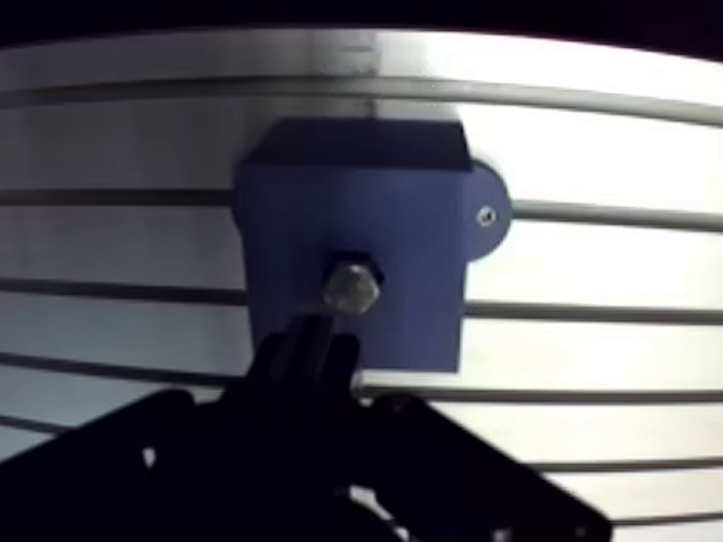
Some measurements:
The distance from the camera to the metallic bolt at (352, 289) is 20.0 cm.
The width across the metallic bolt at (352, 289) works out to 1.7 cm.
